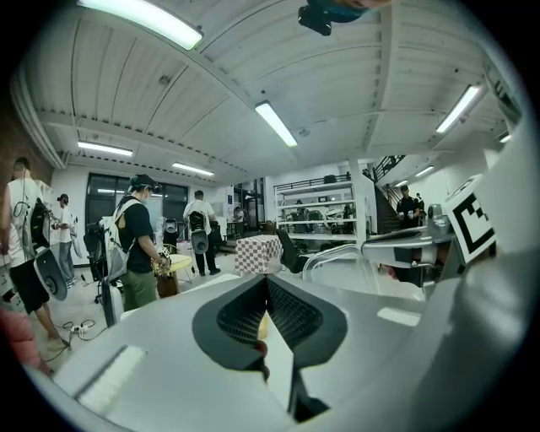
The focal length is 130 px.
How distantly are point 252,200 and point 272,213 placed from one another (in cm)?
123.9

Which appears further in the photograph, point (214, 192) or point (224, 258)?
point (214, 192)

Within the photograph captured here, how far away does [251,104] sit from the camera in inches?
60.20

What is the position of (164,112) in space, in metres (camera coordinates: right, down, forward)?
(-1.723, -1.691, 1.466)

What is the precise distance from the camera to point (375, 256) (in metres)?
0.138

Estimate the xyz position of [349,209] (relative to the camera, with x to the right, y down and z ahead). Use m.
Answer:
(2.317, -0.062, 3.169)

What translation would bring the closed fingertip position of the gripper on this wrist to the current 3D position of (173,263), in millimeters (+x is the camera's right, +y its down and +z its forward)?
(-940, 467, 945)

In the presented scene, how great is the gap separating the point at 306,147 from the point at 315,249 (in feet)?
9.333

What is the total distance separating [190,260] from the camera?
3.943ft

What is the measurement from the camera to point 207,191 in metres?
5.225

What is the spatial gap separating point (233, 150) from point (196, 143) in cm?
95.4

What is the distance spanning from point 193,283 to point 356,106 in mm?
4351

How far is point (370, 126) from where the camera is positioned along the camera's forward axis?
75.46 inches

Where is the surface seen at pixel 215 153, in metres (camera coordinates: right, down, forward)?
(-1.394, -1.592, 3.176)

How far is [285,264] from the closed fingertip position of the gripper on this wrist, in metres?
1.905

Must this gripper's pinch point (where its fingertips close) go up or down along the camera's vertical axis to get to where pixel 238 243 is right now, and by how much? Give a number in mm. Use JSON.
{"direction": "down", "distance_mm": 539}

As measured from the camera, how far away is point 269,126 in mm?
1966

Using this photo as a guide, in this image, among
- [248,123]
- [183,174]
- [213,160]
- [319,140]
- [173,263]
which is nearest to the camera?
[173,263]

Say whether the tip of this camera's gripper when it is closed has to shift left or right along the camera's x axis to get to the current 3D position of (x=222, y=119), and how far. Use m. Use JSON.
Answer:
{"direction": "left", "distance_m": 0.814}

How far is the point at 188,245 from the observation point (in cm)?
404.2

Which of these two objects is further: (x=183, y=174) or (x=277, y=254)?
(x=183, y=174)

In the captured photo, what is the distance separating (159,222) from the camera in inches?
136.94

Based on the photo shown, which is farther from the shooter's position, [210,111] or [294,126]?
[294,126]

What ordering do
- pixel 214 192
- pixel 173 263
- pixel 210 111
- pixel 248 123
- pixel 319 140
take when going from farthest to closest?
pixel 214 192, pixel 319 140, pixel 248 123, pixel 210 111, pixel 173 263

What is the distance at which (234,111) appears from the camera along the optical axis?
1.809 meters

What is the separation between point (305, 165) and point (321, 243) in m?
2.387

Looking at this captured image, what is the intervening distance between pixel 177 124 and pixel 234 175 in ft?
10.269
